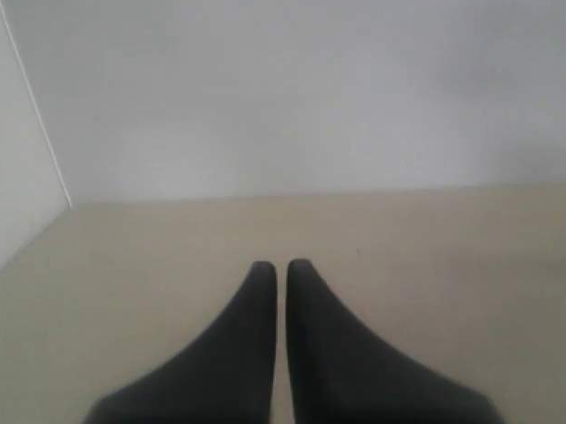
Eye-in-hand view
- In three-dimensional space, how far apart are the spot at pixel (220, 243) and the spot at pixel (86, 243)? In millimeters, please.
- roughly 188 mm
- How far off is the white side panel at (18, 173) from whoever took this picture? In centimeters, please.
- 62.5 cm.
